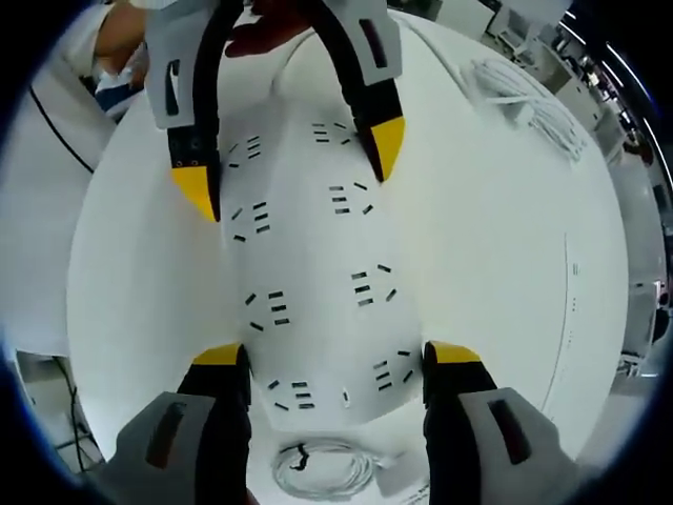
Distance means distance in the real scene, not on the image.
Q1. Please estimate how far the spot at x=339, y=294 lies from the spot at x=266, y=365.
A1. around 2.0 in

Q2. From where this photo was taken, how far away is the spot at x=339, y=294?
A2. around 3.9 in

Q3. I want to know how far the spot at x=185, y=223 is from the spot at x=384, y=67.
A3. around 6.1 in

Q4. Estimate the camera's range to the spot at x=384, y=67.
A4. around 3.0 in

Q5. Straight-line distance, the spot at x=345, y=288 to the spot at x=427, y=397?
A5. around 2.5 in

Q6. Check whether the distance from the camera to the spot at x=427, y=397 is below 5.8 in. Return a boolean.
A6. true

